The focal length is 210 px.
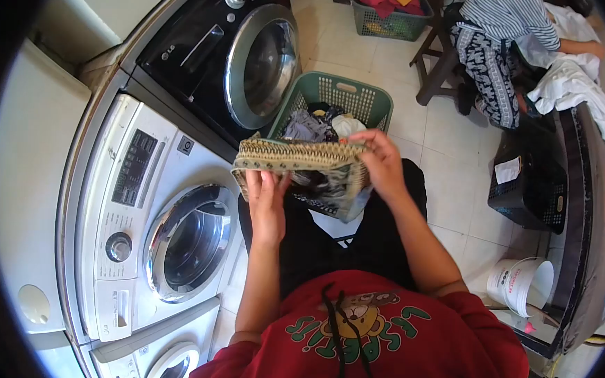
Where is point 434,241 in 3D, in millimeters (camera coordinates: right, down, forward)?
(218, 89, 301)

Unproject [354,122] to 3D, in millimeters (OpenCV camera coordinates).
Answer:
(233, -304, 925)

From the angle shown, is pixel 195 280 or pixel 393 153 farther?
pixel 195 280

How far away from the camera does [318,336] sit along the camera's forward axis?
19.6 cm

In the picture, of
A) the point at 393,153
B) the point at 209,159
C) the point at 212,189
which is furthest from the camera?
the point at 212,189

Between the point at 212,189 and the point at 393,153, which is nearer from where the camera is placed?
the point at 393,153

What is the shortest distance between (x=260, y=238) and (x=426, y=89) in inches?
45.61

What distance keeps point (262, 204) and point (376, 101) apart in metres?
0.779

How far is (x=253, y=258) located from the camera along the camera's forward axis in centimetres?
30.3

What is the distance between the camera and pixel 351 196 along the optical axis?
36.0 centimetres

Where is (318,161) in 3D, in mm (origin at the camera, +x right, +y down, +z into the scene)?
(21, -37, 287)

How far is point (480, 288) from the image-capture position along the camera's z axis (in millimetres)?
825

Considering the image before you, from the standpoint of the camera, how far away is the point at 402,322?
0.188 metres

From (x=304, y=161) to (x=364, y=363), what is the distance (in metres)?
0.258

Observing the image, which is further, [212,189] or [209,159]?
[212,189]

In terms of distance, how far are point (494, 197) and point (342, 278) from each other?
3.686 ft

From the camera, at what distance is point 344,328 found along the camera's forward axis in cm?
20.3

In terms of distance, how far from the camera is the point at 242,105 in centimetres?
62.8

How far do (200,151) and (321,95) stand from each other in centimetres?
66.0

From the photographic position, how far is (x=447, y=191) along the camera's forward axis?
3.105 ft

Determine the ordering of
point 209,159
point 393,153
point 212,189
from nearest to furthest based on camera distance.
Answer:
1. point 393,153
2. point 209,159
3. point 212,189

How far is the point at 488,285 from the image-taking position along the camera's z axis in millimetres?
766

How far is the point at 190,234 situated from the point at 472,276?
1.428 meters
